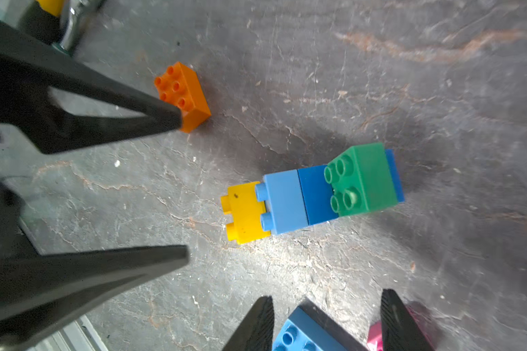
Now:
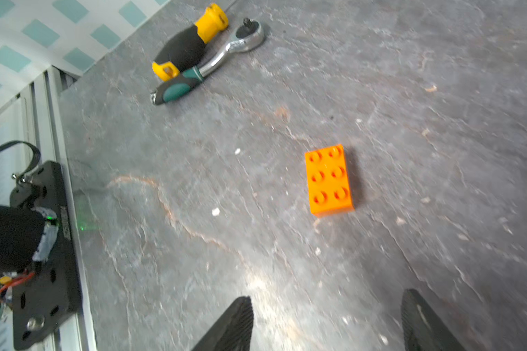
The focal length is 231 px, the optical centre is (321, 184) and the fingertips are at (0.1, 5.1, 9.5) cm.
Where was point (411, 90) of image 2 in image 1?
out of view
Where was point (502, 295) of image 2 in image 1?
[317, 132]
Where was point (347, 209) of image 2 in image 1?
[207, 117]
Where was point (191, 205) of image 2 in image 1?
[98, 166]
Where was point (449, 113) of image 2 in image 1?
out of view
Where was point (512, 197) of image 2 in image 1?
[315, 53]
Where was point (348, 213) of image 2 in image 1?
[208, 120]
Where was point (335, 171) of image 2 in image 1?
[174, 85]
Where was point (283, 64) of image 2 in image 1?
[129, 9]
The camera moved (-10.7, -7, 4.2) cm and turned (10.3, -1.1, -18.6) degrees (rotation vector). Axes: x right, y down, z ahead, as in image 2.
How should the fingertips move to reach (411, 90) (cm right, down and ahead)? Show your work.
Match in image 1: out of view, so can't triangulate
Depth ≈ 20.4 cm
Right of the camera ≈ 7.9 cm
Down from the camera ≈ -7.7 cm
From the fingertips = (right, down, depth) − fingertips = (7.9, -7.7, 20.4) − (0.1, 5.1, 9.5) = (7.8, -12.8, 10.9) cm
Would the fingertips close on that exact spot? no
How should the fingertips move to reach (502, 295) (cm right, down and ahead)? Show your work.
Match in image 1: (317, 132)
Lens distortion: small
Without the rotation = (317, 132) rotated by (-10.3, 1.1, 18.6) degrees = (331, 176)
Parallax in x = 331 − 502 = -171 px
Pixels from centre = 331 − 321 = 10 px
Depth = (focal length × move right − pixels from centre × move ahead) ÷ parallax = (231 × (-10.7) − 10 × 4.2) ÷ (-171) = (-2471.7 − 42) ÷ (-171) = -2513.7 ÷ (-171) = 14.7 cm
Right of the camera ≈ 11.6 cm
Down from the camera ≈ 6.6 cm
From the fingertips = (right, down, depth) − fingertips = (11.6, 6.6, 14.7) − (0.1, 5.1, 9.5) = (11.5, 1.5, 5.2) cm
Would the fingertips close on that exact spot? no
